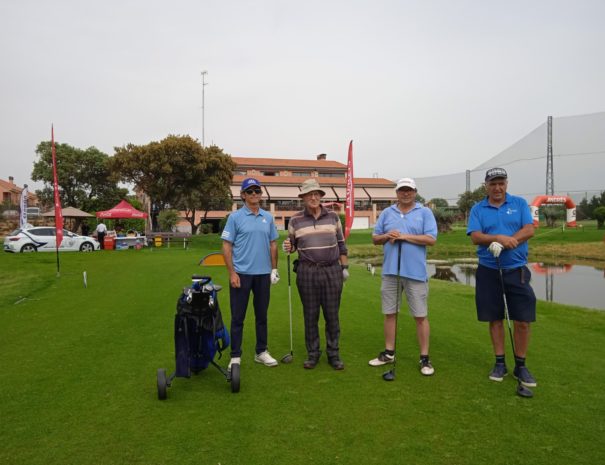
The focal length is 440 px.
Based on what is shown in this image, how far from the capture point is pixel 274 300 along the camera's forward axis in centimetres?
890

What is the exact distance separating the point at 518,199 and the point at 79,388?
4.57 meters

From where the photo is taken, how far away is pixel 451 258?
24219mm

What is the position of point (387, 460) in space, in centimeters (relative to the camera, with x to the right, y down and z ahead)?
(55, 148, 287)

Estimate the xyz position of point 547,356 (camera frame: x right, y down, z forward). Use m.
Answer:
(2.79, 1.41, 5.02)

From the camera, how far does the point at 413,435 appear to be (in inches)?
125

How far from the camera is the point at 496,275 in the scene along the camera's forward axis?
14.3 feet

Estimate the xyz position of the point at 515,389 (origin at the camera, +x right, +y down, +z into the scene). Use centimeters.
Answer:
(195, 144, 403)

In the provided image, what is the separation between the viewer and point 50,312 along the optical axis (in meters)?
7.88

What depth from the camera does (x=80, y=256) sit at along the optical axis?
20.1 m

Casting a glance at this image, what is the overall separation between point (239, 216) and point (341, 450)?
2.52 meters

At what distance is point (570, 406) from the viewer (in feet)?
11.9

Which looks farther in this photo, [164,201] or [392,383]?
[164,201]

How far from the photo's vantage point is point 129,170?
31.5 metres

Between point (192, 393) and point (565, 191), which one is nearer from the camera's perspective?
point (192, 393)

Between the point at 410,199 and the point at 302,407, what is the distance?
2357mm

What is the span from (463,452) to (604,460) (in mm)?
870

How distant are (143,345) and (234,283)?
1.94 meters

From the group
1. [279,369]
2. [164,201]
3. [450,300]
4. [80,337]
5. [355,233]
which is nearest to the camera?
[279,369]

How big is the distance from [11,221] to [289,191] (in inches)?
1308

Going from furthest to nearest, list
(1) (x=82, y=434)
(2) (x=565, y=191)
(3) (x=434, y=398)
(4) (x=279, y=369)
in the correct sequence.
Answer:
(2) (x=565, y=191) > (4) (x=279, y=369) > (3) (x=434, y=398) > (1) (x=82, y=434)

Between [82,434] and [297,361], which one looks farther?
[297,361]

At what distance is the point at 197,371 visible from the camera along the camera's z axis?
4.48 meters
